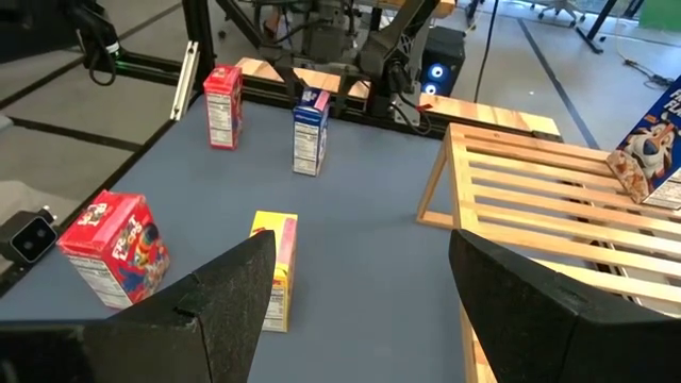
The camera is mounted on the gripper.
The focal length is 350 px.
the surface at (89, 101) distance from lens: 211.9 cm.
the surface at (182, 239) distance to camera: 46.5 cm.
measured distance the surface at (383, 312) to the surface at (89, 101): 242.4 cm.
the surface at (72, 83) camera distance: 224.3 cm.
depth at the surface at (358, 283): 44.7 cm.
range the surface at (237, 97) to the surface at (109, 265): 34.3 cm.
